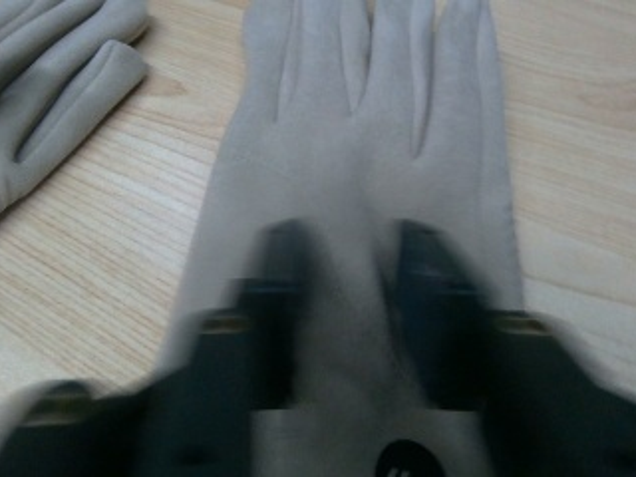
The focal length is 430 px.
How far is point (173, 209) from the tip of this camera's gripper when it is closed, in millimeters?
53

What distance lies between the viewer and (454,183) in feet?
0.324

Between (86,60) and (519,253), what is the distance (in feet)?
0.496

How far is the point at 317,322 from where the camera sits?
86mm

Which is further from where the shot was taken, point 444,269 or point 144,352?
point 144,352

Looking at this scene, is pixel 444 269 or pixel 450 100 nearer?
pixel 444 269

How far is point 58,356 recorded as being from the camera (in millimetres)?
106

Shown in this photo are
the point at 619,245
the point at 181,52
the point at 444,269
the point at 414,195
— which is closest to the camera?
the point at 444,269

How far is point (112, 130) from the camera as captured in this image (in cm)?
14.5

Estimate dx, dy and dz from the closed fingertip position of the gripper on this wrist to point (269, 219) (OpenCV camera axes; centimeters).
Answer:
(-1.7, -1.1, -1.5)

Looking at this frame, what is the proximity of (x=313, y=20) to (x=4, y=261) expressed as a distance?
122mm

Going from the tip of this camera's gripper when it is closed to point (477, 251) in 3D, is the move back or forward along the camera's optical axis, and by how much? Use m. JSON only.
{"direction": "back", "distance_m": 0.017}

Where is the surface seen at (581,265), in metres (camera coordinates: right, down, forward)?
(0.071, 0.007, 0.118)

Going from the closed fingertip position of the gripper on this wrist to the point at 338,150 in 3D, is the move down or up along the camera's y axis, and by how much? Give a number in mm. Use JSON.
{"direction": "up", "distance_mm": 28}

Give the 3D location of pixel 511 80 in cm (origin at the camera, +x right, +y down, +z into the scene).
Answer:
(6.9, -5.6, 15.5)

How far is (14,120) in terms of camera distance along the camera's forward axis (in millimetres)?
127

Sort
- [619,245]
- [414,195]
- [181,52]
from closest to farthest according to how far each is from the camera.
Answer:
[414,195], [619,245], [181,52]

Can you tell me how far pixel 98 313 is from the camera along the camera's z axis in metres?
0.112

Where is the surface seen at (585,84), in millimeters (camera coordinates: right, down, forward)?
(94, -54, 154)

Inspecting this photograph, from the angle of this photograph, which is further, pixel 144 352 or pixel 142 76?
pixel 142 76

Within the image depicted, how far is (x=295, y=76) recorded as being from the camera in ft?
0.418

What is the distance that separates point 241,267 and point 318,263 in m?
0.019

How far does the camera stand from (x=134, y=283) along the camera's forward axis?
0.116 m

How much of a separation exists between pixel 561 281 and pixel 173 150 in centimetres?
12.1

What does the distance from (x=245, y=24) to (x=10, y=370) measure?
141 millimetres

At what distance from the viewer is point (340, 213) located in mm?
96

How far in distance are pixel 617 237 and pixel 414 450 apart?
0.091 m
